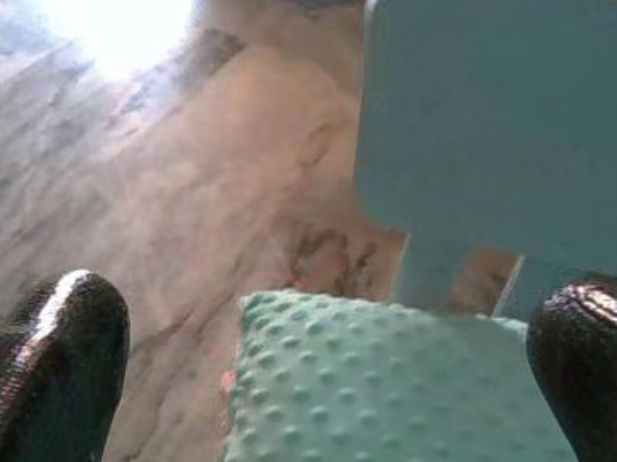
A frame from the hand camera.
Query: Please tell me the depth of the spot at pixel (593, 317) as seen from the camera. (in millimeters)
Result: 90 mm.
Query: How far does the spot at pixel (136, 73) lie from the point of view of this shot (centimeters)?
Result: I'd say 136.6 cm.
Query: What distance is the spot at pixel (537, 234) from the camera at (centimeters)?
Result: 49.2 cm from the camera.
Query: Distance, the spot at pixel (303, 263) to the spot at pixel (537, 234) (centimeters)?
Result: ~60.7 cm
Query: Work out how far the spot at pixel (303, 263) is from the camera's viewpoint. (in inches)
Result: I'd estimate 42.1 in.
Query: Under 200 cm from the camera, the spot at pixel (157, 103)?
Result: Yes
